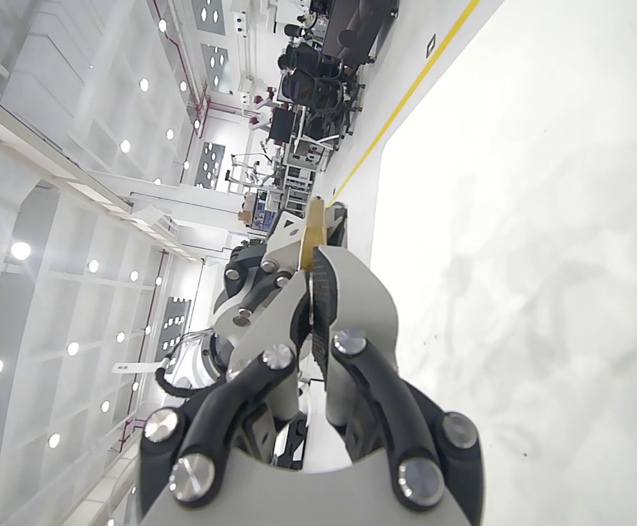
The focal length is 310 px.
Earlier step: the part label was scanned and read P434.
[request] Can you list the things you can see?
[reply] A gripper with two jaws, a yellowish object at its tips, other robot parts, black chairs, a white surface, a yellow floor line and ceiling lights.
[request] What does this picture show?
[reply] It shows a robot gripper with a yellowish object at its fingertips, beside a white surface in a large bright room seen sideways.
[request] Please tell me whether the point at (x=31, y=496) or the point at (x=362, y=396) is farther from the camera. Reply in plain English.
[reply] In this photo, of the point at (x=31, y=496) and the point at (x=362, y=396), the more distant one is the point at (x=31, y=496).
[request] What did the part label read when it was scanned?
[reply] P434
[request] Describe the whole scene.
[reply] The view is turned on its side, with a grey and black gripper in the foreground and a yellowish piece at its tips. A plain white surface fills the right side, and more robot parts are behind the gripper. Further back is a large white room with black chairs, equipment, a yellow floor line and many round ceiling lights.
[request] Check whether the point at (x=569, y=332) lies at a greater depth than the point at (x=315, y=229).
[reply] Yep
